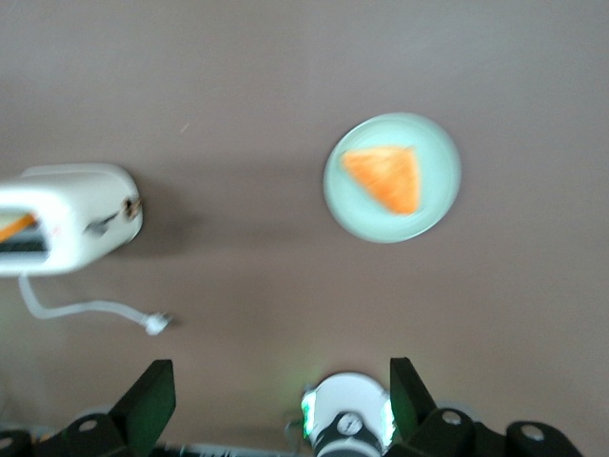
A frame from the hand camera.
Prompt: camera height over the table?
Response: It's 599 mm up.

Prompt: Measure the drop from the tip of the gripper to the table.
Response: The drop is 472 mm.

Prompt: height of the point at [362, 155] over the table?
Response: It's 21 mm up.

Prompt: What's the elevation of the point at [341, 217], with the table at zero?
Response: It's 23 mm up.

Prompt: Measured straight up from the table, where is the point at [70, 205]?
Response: It's 154 mm up.

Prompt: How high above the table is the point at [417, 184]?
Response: Its height is 17 mm.

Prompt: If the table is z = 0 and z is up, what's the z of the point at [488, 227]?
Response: It's 0 mm up.

